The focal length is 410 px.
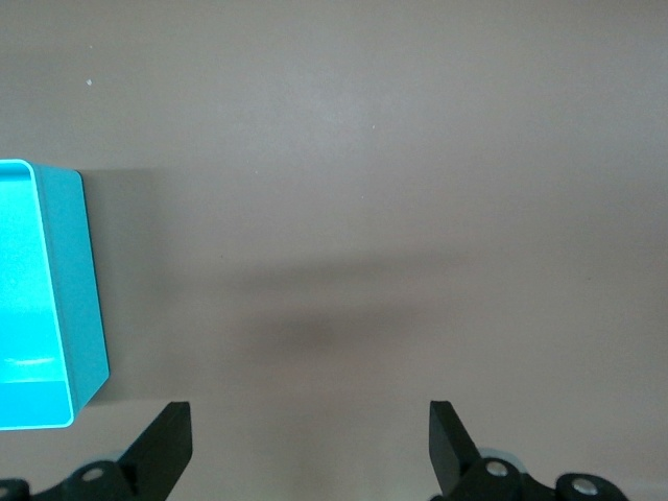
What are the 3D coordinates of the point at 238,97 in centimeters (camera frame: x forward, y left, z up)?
(51.9, 12.7, 20.3)

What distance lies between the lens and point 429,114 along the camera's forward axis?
1.730 feet

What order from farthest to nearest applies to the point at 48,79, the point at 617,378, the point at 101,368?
the point at 617,378 → the point at 101,368 → the point at 48,79

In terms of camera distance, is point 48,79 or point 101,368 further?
point 101,368

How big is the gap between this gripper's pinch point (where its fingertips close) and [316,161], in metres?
0.42

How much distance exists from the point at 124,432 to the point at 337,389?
328 millimetres

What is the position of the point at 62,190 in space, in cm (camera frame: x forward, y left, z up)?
(48.9, 33.6, 7.9)

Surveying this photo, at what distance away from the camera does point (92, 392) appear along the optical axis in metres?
0.53

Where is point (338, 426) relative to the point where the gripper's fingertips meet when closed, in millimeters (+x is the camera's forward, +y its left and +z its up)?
(446, -12, -197)

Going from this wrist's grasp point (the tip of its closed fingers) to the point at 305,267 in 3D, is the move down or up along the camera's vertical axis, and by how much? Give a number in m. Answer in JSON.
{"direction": "up", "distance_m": 0.045}

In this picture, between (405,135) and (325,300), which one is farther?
(325,300)

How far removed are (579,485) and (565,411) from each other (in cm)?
62.3

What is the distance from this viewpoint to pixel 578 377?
1.978 ft

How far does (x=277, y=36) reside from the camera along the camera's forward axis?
1.660ft

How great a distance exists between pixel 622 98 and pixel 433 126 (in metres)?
0.25

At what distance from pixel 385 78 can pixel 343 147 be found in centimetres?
10.2

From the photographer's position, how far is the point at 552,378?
602 mm

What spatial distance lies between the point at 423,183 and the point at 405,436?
15.01 inches

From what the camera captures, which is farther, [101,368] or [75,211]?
[101,368]

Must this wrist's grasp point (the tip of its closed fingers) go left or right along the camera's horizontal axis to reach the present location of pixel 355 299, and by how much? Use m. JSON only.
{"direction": "right", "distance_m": 0.036}

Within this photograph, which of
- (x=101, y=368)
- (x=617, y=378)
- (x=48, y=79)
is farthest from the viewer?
(x=617, y=378)

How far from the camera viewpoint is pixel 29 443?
0.61m

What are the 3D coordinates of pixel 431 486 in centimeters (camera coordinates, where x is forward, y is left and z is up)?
(63.3, -14.9, -36.6)

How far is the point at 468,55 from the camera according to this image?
514mm

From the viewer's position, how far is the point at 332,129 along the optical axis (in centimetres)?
52.8

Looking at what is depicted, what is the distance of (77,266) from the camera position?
0.51 metres

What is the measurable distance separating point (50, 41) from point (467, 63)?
1.724 ft
